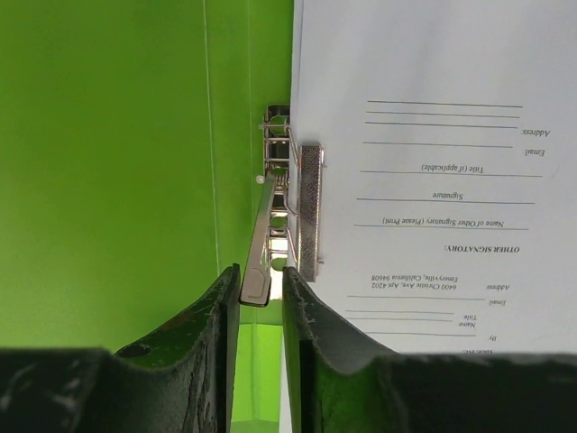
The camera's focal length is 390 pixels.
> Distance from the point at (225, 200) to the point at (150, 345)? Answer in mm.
around 120 millimetres
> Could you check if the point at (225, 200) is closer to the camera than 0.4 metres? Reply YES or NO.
YES
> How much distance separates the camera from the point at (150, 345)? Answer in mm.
around 73 millimetres
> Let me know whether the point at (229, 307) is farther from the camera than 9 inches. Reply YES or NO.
NO
